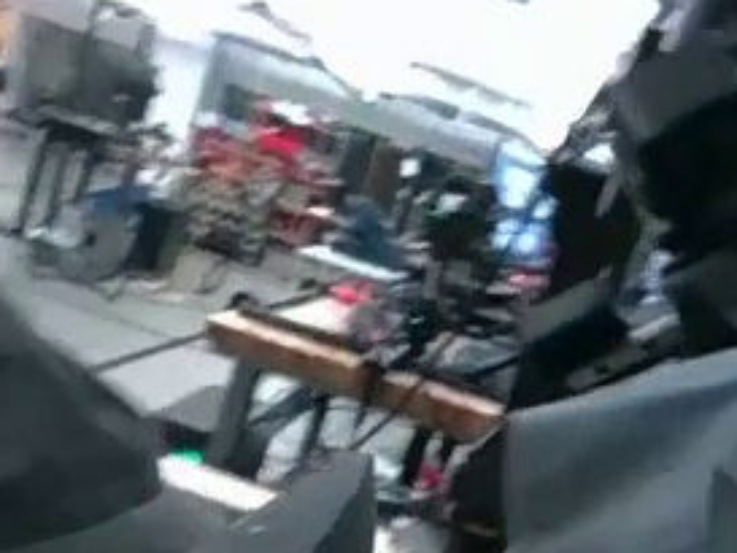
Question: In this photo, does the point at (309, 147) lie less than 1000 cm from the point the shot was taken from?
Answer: yes

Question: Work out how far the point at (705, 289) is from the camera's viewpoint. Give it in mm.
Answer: ~296 mm

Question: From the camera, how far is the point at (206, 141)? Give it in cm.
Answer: ~525.0 cm

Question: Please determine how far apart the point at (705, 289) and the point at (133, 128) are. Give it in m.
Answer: ~5.187 m

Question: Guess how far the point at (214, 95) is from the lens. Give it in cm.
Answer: ~522.8 cm

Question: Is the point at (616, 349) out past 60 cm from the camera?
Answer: no

